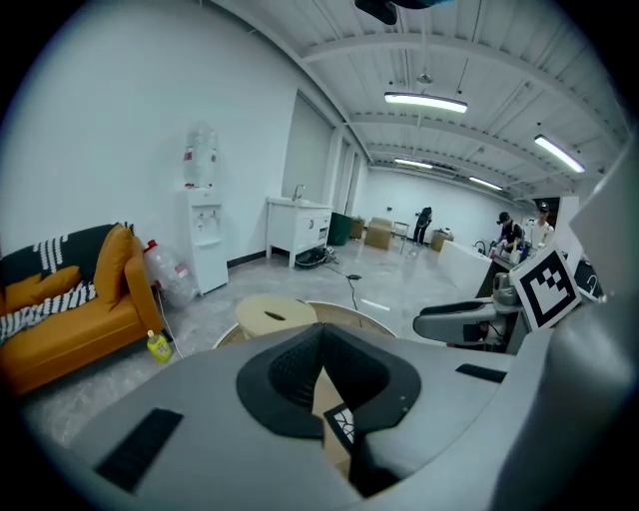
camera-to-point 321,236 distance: 2.5 meters
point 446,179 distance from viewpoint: 4.0 meters
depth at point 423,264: 2.9 meters
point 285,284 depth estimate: 1.5 meters
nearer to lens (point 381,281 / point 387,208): Point 381,281
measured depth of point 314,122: 2.3 meters
